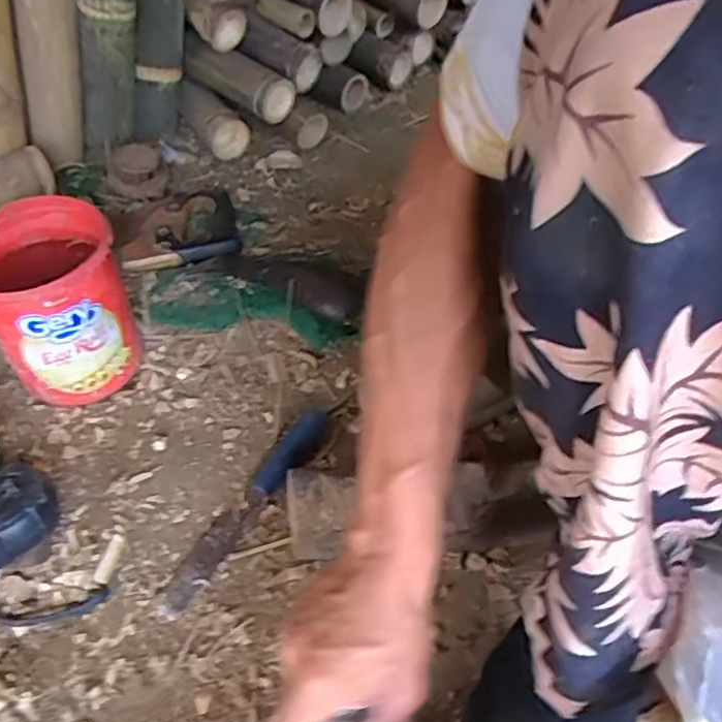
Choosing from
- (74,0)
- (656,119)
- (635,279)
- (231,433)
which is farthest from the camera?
(74,0)

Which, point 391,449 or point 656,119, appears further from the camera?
point 391,449

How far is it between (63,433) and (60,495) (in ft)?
0.23

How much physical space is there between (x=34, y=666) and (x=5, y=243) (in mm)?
388

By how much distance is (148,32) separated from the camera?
0.88 m

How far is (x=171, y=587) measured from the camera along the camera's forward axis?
0.52 meters

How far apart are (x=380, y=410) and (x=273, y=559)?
240 millimetres

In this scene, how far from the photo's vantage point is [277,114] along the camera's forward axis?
94.6cm

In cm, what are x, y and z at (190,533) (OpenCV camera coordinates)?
(-14.8, 15.0, 55.5)

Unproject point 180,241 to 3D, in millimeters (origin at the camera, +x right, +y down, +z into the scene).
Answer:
(-221, -146, 794)

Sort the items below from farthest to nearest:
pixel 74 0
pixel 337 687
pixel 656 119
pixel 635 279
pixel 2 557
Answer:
pixel 74 0
pixel 2 557
pixel 337 687
pixel 635 279
pixel 656 119

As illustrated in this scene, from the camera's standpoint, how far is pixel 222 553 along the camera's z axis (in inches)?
21.41

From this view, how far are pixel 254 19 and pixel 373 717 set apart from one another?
36.22 inches

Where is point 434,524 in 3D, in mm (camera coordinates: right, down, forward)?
(40, 91, 370)

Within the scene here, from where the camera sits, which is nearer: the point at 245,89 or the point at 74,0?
the point at 74,0

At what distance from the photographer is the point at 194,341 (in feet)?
2.32

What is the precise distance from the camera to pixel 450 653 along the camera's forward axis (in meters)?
0.51

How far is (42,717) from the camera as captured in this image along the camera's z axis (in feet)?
1.48

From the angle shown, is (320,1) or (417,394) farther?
(320,1)

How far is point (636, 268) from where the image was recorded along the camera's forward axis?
0.590ft

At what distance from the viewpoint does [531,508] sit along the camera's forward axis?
1.792 feet

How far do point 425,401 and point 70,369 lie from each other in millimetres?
393

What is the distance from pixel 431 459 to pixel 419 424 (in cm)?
2.0
